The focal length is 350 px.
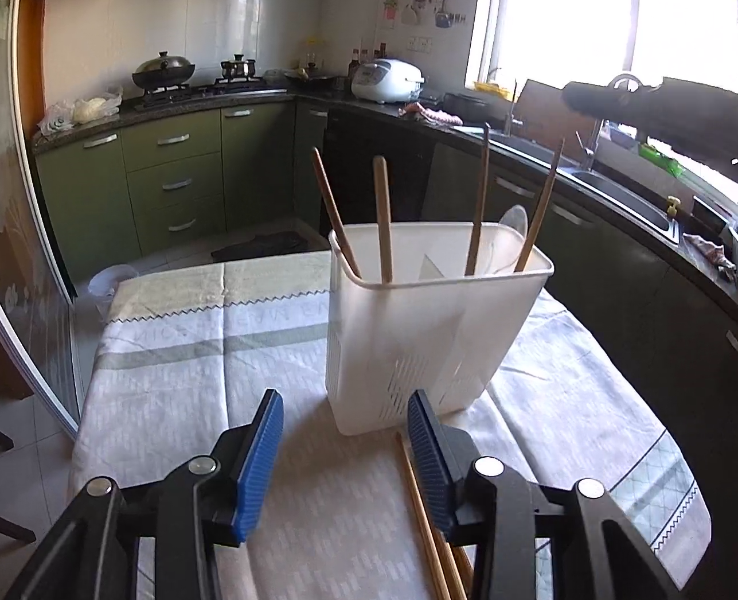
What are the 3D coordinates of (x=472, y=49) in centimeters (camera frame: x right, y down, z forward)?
(51.5, -119.4, 132.0)

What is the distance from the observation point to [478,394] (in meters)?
0.296

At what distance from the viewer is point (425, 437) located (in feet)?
0.325

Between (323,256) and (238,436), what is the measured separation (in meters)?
0.399

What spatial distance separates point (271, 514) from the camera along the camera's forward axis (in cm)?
21.1

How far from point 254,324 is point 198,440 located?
0.145 m

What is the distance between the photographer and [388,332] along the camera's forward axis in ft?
0.646

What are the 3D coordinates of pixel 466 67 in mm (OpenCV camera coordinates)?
(486, -1115, 1384)

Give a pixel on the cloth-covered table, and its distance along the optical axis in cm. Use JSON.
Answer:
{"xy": [187, 374], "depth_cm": 29.5}

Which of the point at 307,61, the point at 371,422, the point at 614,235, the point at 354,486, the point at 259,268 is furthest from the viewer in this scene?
the point at 307,61

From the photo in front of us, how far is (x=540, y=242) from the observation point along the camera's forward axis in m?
0.907

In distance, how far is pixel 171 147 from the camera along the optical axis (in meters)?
1.278

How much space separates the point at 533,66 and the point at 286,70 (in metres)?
1.392

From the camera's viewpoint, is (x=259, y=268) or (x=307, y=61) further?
(x=307, y=61)

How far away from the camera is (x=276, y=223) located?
1924 millimetres

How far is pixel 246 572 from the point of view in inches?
6.80

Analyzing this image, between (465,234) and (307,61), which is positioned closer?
(465,234)

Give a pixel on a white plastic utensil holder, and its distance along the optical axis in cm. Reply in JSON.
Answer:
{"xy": [433, 334], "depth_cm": 21.2}

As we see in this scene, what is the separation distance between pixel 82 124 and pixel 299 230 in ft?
4.320
